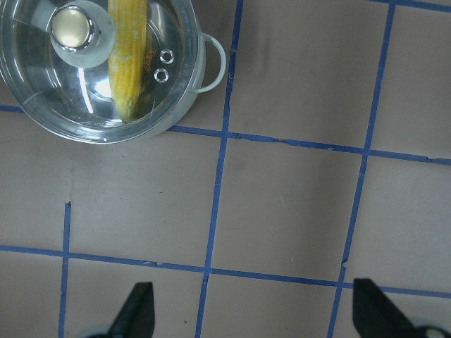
how far forward along the tool axis is the lid @ 57,44 relative to the finger tips -> 18.6 centimeters
How far must the end effector travel sideways and vertically to aim directly at the lid @ 57,44? -> Left by 18.2 centimeters / up by 16.4 centimeters
What move in the plane normal to the approach direction makes the tool tip face the corn @ 129,13 head-on? -> Left by 13.6 centimeters / up by 22.4 centimeters
Forward distance along the gripper's pointing direction, fingertips to the corn @ 129,13? -> 27.7 centimeters
